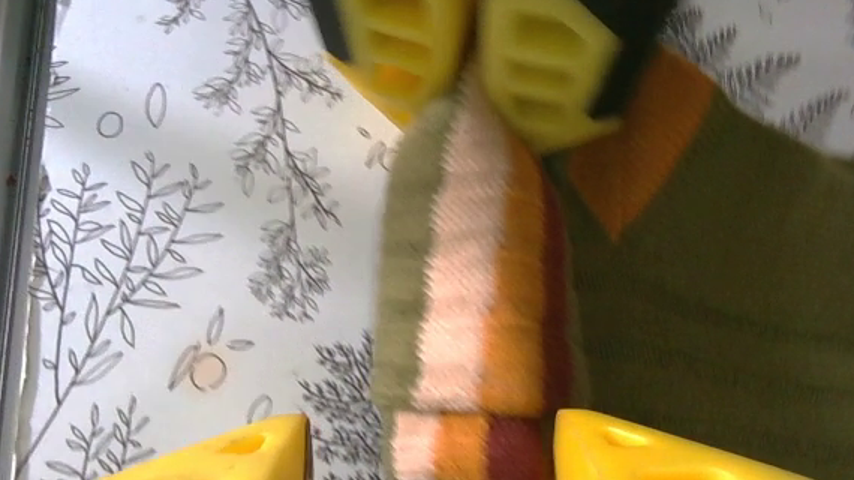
<question>How far from the camera would you say the striped cuff at pixel x=475, y=311 is? Give it in cm. A rough figure will do. Digits only.</question>
<answer>10</answer>
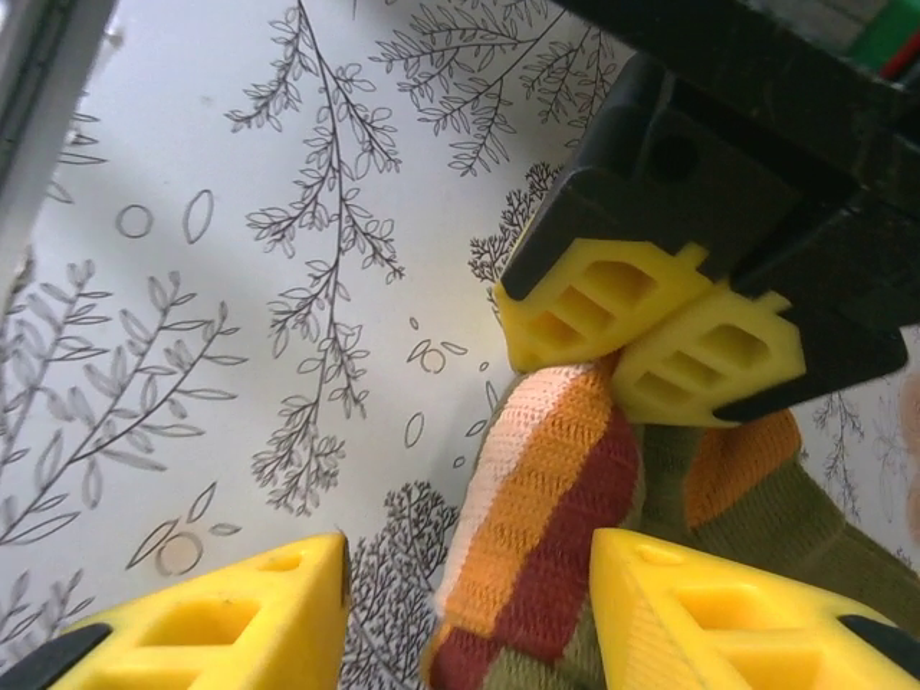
<question>How far from the camera would you say the striped sock at pixel x=554, y=503 is? Give it in cm. A rough figure will do. Digits only.</question>
<answer>10</answer>
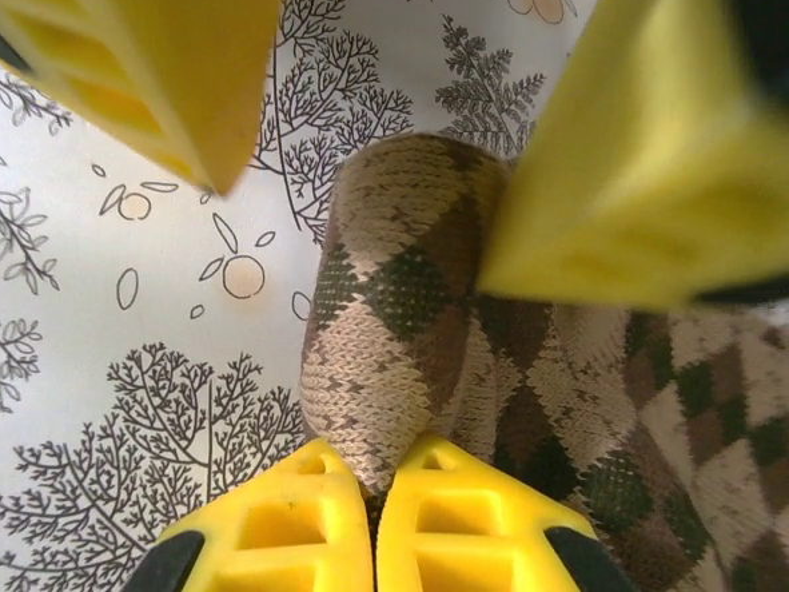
<question>How far from the camera would you say the brown-and-cream argyle sock at pixel x=402, y=313 is? Give it in cm. A rough figure will do. Digits only.</question>
<answer>8</answer>
